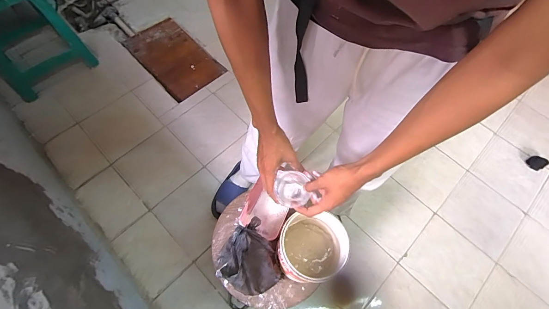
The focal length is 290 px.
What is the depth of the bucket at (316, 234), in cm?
71.3
